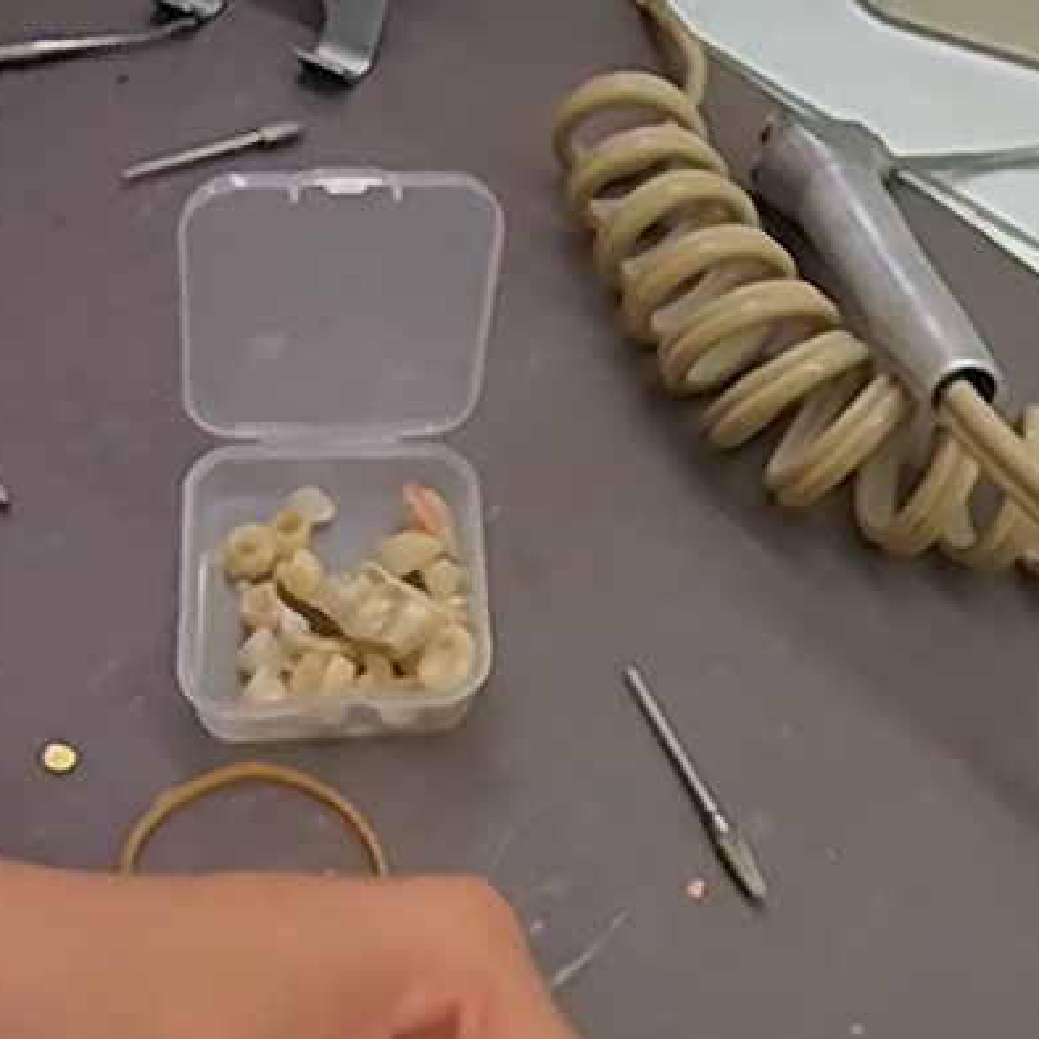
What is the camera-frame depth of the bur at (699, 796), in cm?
26.6
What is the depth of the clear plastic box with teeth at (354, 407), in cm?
26.2
